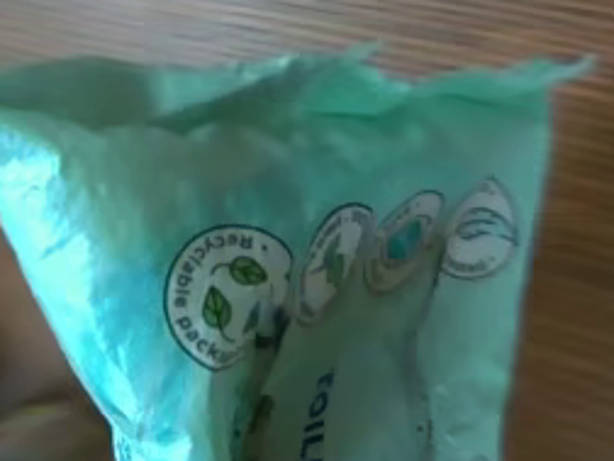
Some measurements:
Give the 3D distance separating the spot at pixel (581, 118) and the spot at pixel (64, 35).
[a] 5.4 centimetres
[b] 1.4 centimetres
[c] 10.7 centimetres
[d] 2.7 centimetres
c
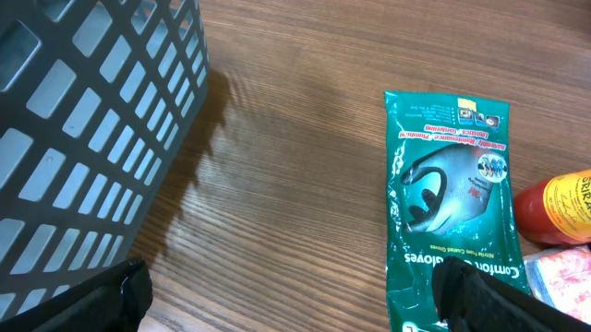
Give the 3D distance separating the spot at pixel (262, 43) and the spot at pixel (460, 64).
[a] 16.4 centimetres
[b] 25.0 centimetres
b
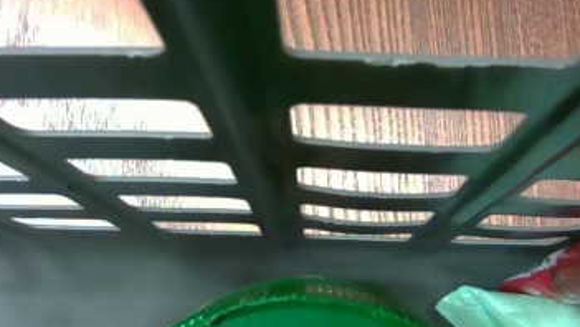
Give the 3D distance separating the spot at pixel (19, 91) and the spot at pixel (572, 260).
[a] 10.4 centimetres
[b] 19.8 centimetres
a
